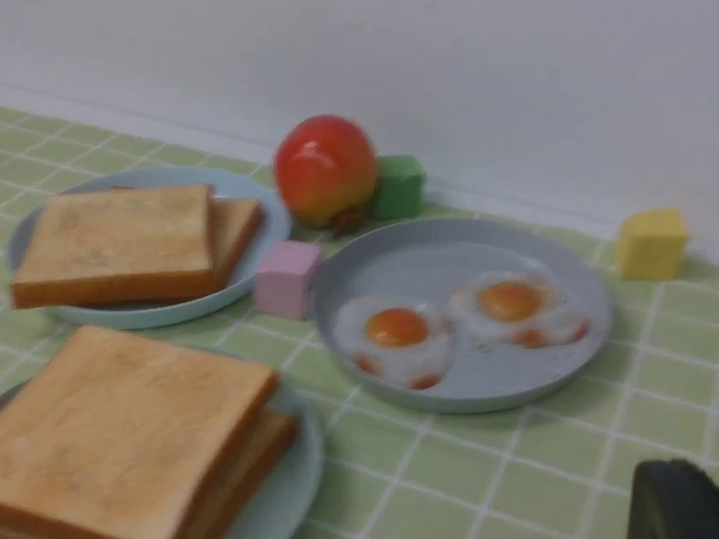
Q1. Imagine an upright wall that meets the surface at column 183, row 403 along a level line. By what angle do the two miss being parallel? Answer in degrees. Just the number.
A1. 88

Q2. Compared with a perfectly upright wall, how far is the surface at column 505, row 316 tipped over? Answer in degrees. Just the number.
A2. 77

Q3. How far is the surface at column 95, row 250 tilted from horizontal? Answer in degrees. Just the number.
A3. 2

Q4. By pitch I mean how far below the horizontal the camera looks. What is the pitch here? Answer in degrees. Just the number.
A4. 34

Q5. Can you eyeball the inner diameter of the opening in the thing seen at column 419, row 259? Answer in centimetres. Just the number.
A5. 18

